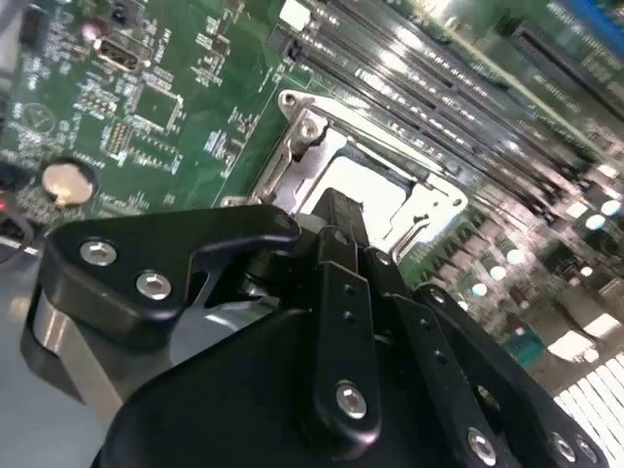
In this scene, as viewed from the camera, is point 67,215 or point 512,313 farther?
point 512,313

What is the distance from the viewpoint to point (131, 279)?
6.9 centimetres

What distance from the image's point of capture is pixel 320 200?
0.16 metres

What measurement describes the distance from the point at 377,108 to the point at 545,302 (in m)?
0.16

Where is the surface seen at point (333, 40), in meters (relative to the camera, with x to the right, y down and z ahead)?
(0.009, -0.073, 0.146)

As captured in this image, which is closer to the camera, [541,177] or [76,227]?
[76,227]

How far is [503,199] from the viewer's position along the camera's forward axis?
19.1cm

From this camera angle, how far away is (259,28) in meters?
0.14

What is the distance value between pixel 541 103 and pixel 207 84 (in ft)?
0.47

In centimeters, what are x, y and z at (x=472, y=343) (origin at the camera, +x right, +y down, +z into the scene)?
(4.3, 3.0, 10.1)

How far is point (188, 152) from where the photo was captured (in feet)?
0.56

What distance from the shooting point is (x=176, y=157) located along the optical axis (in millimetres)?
171

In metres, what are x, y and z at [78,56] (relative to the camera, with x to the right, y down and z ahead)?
(-0.089, -0.068, 0.146)

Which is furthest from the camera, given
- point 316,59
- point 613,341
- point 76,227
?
point 613,341

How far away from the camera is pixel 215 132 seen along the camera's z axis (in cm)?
16.5

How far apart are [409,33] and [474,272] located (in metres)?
0.13

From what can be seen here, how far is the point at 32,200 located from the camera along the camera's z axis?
178 millimetres

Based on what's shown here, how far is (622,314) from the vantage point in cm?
20.9

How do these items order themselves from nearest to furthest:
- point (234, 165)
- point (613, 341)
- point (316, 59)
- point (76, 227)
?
point (76, 227), point (316, 59), point (234, 165), point (613, 341)

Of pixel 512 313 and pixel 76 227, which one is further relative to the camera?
pixel 512 313

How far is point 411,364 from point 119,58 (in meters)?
0.14

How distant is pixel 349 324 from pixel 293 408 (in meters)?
0.02

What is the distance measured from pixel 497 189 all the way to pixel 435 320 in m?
0.12
